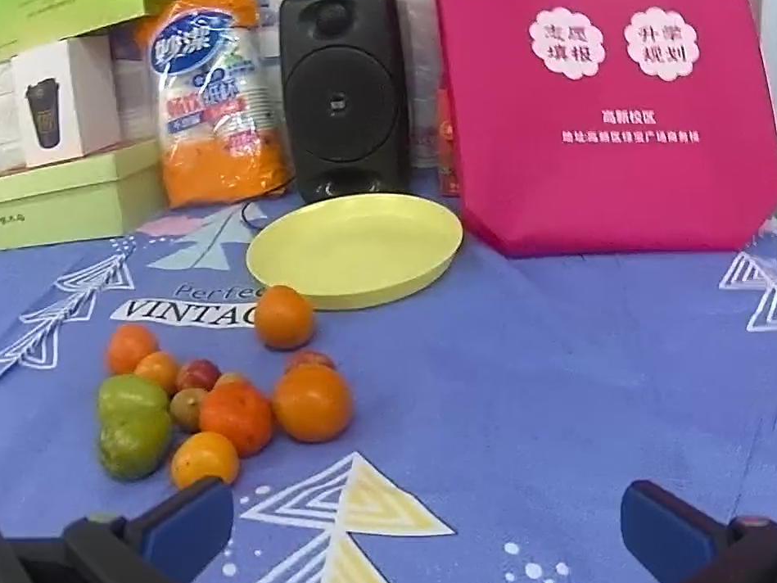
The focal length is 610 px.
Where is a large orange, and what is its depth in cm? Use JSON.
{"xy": [310, 398], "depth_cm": 31.9}
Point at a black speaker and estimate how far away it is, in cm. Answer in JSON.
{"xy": [342, 51], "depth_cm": 54.4}
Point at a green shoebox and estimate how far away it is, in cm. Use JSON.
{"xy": [101, 195], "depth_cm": 59.1}
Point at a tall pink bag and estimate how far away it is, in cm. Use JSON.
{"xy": [611, 110], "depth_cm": 48.8}
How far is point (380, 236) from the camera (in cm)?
55.3
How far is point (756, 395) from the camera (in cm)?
32.8
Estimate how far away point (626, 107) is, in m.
0.49
